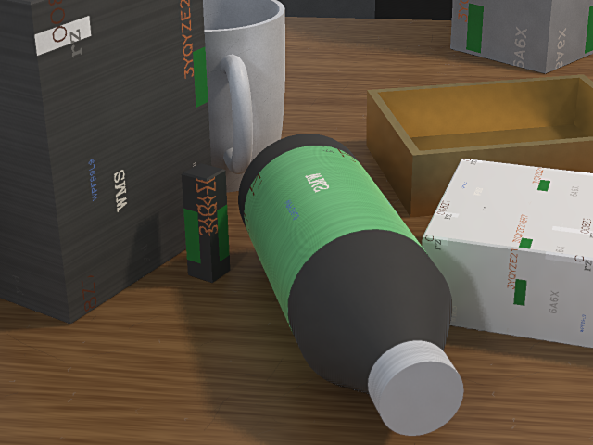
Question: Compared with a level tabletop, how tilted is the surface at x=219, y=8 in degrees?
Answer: 90

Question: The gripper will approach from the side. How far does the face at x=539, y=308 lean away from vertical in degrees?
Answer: 0

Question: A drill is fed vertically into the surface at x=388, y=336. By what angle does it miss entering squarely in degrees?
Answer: 35

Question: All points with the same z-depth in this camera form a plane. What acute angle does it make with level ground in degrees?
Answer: 63

